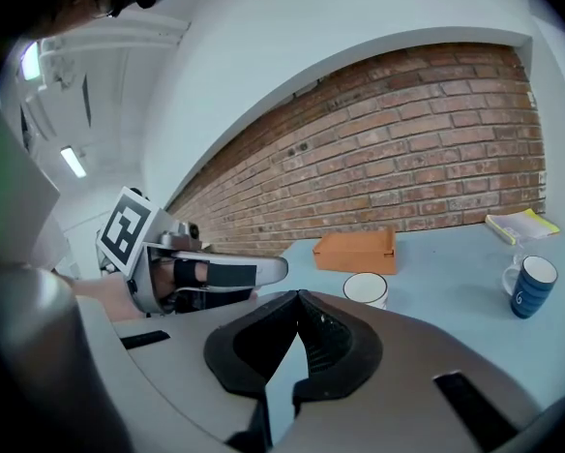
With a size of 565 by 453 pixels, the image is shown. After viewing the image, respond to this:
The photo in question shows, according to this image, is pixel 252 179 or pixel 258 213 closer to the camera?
pixel 252 179

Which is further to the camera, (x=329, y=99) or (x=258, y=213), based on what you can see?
(x=258, y=213)

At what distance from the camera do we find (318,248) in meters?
0.459

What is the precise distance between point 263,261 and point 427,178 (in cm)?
58.4

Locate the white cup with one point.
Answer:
(366, 288)

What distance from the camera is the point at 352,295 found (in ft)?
0.725

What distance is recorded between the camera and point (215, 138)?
70.1 cm

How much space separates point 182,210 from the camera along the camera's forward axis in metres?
1.865

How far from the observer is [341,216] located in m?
0.600

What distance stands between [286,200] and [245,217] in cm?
39.1

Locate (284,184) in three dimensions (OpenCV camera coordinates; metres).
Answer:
(0.011, -0.210, 0.710)

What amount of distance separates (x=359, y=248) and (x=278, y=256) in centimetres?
63.6

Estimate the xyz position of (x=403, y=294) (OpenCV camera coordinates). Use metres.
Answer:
(0.265, 0.156, 0.246)

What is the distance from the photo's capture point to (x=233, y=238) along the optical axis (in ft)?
3.978

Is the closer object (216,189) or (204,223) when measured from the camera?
(216,189)

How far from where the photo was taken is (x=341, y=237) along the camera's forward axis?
0.480 metres

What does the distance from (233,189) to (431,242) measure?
107.8 cm

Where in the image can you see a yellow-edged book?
[519, 226]

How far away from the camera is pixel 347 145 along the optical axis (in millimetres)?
472
